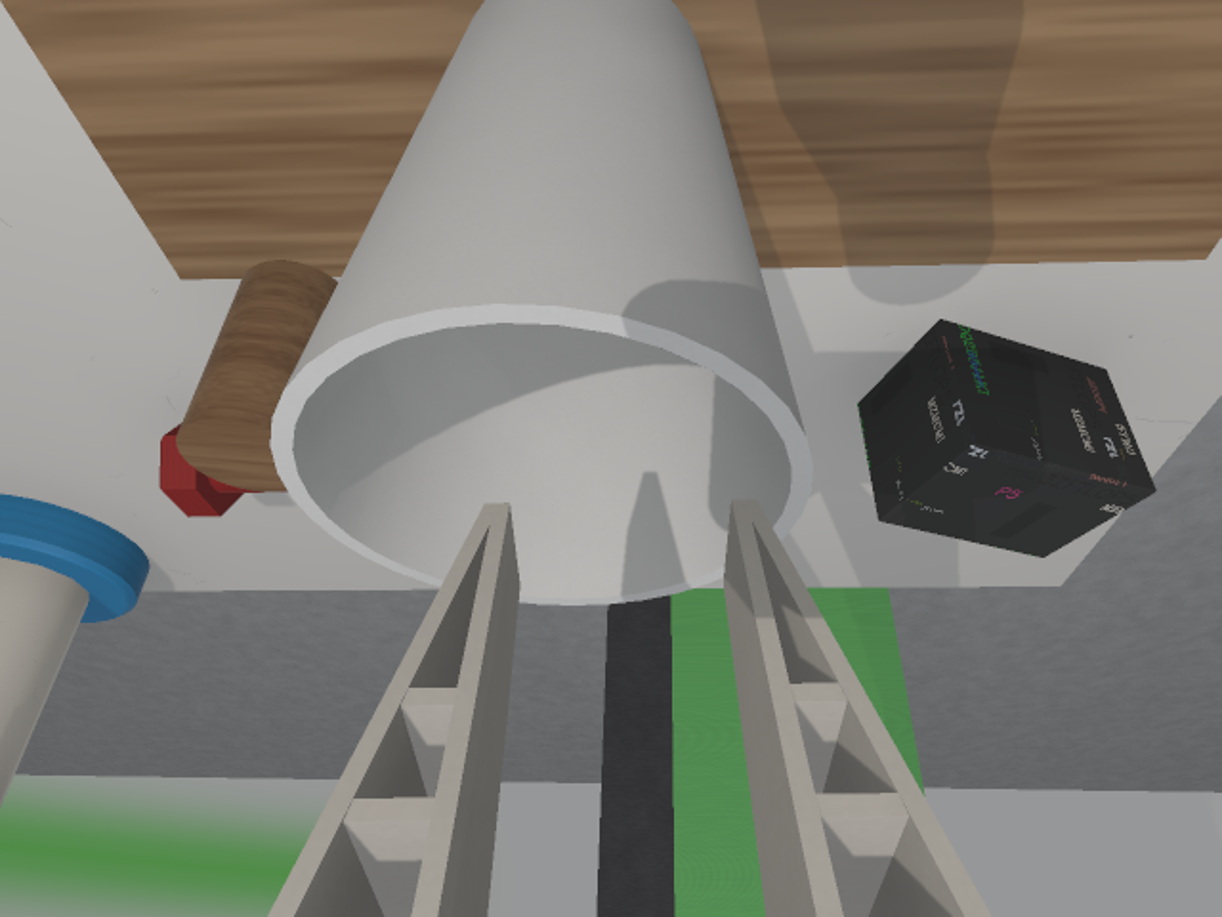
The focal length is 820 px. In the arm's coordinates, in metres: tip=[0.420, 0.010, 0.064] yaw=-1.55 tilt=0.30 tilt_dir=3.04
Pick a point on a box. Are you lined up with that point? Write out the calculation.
Box: at (999, 444)
Going straight down, the gripper lands at: (635, 21)
Gap right in the image ~ 0.097 m
Gap up in the image ~ -0.095 m
Image right, in the arm's axes = (cos(yaw), sin(yaw)) = (cos(-1.55), sin(-1.55)) = (0.021, -1.000)
Image up, in the arm's axes = (-sin(yaw), cos(yaw)) = (1.000, 0.021)
Move = gap right * image right + gap up * image up = 0.097 * (0.021, -1.000) + (-0.095) * (1.000, 0.021) = (-0.093, -0.099) m
New position = tip + move = (0.420, 0.010) + (-0.093, -0.099) = (0.327, -0.089) m
Length of the move = sqrt((-0.093)**2 + (-0.099)**2) = 0.136 m
Lined up (within 0.02 m)? 0.136 >= 0.02, so no
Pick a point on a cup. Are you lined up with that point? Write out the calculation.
Cup: at (566, 230)
Going straight down, the gripper lands at: (635, 21)
Gap right in the image ~ -0.008 m
Gap up in the image ~ 0.015 m, ignoring height (the point only appears below the landing spot because of the viewpoint)
Image right, in the arm's axes = (cos(yaw), sin(yaw)) = (cos(-1.55), sin(-1.55)) = (0.021, -1.000)
Image up, in the arm's axes = (-sin(yaw), cos(yaw)) = (1.000, 0.021)
Move = gap right * image right + gap up * image up = -0.008 * (0.021, -1.000) + 0.015 * (1.000, 0.021) = (0.015, 0.008) m
New position = tip + move = (0.420, 0.010) + (0.015, 0.008) = (0.435, 0.018) m
Length of the move = sqrt(0.015**2 + 0.008**2) = 0.017 m
Lined up (within 0.02 m)? 0.017 < 0.02, so yes
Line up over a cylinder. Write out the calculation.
Cylinder: at (252, 373)
Going straight down, the gripper lands at: (635, 21)
Gap right in the image ~ -0.096 m
Gap up in the image ~ -0.073 m
Image right, in the arm's axes = (cos(yaw), sin(yaw)) = (cos(-1.55), sin(-1.55)) = (0.021, -1.000)
Image up, in the arm's axes = (-sin(yaw), cos(yaw)) = (1.000, 0.021)
Move = gap right * image right + gap up * image up = -0.096 * (0.021, -1.000) + (-0.073) * (1.000, 0.021) = (-0.075, 0.094) m
New position = tip + move = (0.420, 0.010) + (-0.075, 0.094) = (0.345, 0.104) m
Length of the move = sqrt((-0.075)**2 + 0.094**2) = 0.120 m
Lined up before moving (within 0.02 m)? 0.120 >= 0.02, so no
